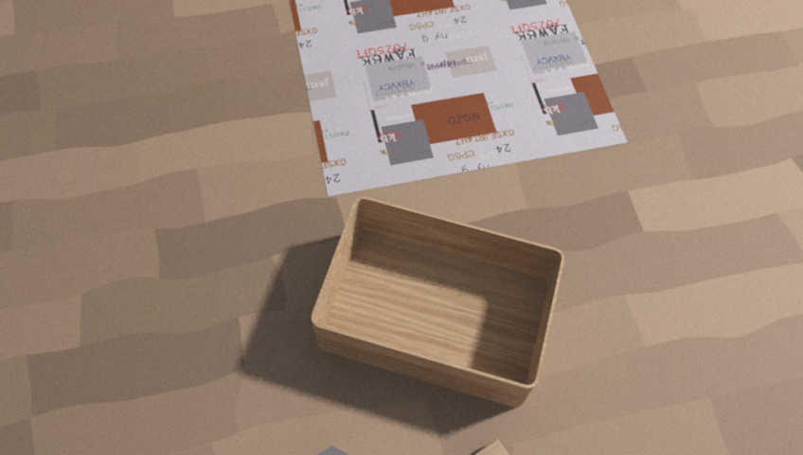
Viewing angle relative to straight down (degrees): 27
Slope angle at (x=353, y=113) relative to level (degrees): 0
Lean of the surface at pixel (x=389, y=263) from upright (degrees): 90
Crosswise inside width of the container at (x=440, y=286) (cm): 8.2
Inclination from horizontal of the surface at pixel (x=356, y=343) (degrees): 90
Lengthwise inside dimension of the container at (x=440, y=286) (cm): 12.3
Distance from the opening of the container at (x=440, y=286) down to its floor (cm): 4.1
